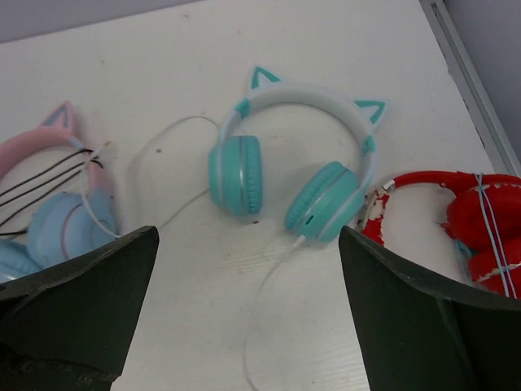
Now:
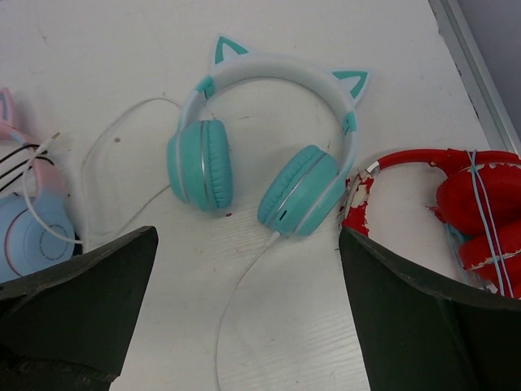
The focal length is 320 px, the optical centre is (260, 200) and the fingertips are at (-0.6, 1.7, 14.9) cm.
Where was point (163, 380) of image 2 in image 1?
[187, 374]
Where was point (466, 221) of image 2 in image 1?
[473, 235]
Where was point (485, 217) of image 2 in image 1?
[491, 231]
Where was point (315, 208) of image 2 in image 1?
[337, 216]
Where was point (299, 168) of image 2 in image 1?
[324, 179]
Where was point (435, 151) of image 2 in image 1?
[446, 174]
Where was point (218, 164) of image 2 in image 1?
[254, 172]
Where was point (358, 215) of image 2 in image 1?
[375, 227]
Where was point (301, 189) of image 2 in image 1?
[326, 198]
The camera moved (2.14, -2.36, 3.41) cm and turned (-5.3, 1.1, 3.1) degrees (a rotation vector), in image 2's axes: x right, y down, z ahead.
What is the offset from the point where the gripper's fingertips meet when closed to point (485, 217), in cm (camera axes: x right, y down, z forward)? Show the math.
Same point in image 1: (491, 231)
Lens distortion: small
With the camera's turn undone = (491, 231) rotated by (5.3, -1.1, -3.1) degrees = (482, 189)
Parallax in y = 189 − 217 = -28 px
Pixels from centre = 189 − 200 = -11 px
Depth = (focal length × move down − pixels from centre × move ahead) / parallax = (320 × (-2.36) − (-11) × 3.41) / (-28) = (-755.2 − (-37.51)) / (-28) = -717.69 / (-28) = 25.6 cm
Right of the camera ≈ 18.3 cm
Down from the camera ≈ 1.4 cm
From the fingertips = (right, down, depth) − fingertips = (18.3, 1.4, 25.6) − (-0.6, 1.7, 14.9) = (18.9, -0.3, 10.7) cm
Between the fingers? no
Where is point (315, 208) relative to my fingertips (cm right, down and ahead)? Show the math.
Same point in image 1: (337, 216)
Lens distortion: small
With the camera's turn undone = (337, 216) rotated by (5.3, -1.1, -3.1) degrees = (330, 182)
Parallax in y = 182 − 208 = -26 px
Pixels from centre = 182 − 200 = -18 px
Depth = (focal length × move down − pixels from centre × move ahead) / parallax = (320 × (-2.36) − (-18) × 3.41) / (-26) = (-755.2 − (-61.38)) / (-26) = -693.82 / (-26) = 26.7 cm
Right of the camera = (x − centre x) × depth / focal length = (315 − 260) × 26.7 / 320 = 4.6 cm
Down from the camera = (y − centre y) × depth / focal length = (208 − 200) × 26.7 / 320 = 0.7 cm
From the fingertips = (right, down, depth) − fingertips = (4.6, 0.7, 26.7) − (-0.6, 1.7, 14.9) = (5.2, -1.0, 11.8) cm
Between the fingers? no
